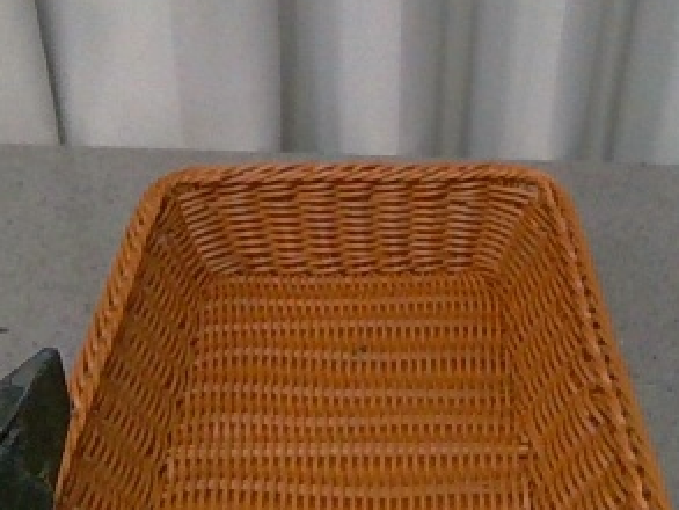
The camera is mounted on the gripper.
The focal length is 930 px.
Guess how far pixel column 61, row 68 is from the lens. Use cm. 69.1cm
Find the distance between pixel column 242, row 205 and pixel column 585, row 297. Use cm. 20.9cm
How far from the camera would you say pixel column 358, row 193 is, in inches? 21.4in
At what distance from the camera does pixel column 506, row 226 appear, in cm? 54.6cm
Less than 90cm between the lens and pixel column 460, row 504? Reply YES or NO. YES
